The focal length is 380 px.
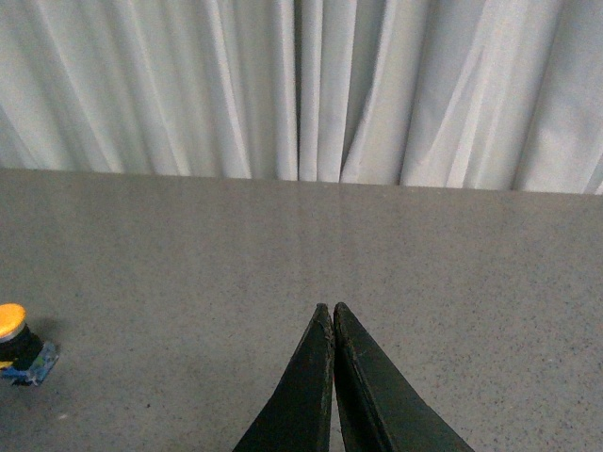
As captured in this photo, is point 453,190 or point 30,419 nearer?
point 30,419

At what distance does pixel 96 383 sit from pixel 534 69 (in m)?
0.638

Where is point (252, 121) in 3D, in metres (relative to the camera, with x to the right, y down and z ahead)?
(-0.083, -0.180, 0.623)

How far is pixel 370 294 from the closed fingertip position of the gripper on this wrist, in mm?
327

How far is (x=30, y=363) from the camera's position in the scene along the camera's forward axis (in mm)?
326

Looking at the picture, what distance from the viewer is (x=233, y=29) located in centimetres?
53.5

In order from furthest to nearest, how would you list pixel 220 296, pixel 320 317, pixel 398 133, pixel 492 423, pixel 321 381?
pixel 398 133
pixel 220 296
pixel 492 423
pixel 320 317
pixel 321 381

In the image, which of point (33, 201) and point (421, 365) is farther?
point (33, 201)

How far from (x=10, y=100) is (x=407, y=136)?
2.248 ft

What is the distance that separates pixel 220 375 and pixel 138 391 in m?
0.071

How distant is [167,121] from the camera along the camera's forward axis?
64.1 centimetres

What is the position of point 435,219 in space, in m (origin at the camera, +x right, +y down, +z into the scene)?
(0.193, -0.015, 0.540)

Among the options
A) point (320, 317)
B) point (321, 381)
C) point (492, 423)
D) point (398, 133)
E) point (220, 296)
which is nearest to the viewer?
point (321, 381)

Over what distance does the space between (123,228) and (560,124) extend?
64.1 centimetres

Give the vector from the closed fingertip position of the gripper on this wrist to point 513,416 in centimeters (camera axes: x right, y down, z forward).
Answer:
(15.9, 12.4, 19.3)

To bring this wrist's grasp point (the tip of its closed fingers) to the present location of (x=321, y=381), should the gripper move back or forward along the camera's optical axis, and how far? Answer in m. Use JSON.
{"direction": "back", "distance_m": 0.030}

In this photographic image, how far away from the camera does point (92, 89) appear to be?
2.089 ft

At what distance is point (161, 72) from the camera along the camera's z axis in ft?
1.962

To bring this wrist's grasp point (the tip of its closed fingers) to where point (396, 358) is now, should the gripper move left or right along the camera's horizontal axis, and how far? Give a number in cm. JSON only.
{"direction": "right", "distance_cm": 7.8}

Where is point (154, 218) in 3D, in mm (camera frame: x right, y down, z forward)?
(-225, -18, 570)

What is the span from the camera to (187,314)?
1.308 ft

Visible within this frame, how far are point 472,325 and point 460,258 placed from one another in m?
0.113

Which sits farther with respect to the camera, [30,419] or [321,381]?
[30,419]

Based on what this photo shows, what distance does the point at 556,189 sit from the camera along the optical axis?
0.579m

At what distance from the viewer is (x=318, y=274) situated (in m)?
0.447

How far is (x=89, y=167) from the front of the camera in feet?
2.410

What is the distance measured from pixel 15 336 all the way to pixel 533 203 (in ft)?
2.166
